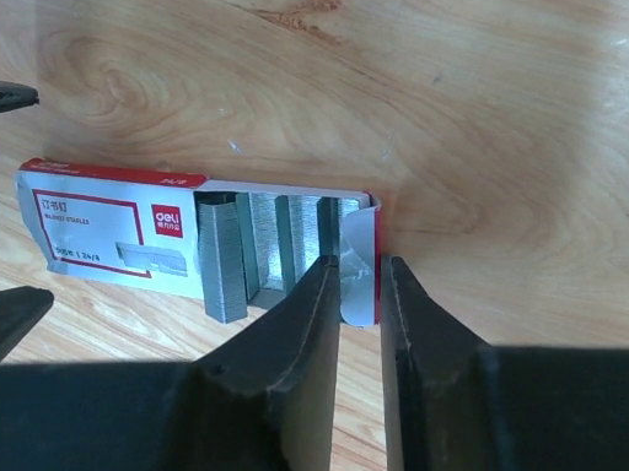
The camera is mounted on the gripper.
Tell me which way, left or right, the TCP should go for the white-and-red box at pixel (106, 214). Answer in JSON.
Answer:
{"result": "left"}
gripper pushed 1 cm where it points... still short of the white-and-red box at pixel (106, 214)? Answer in JSON.
Answer:
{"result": true}
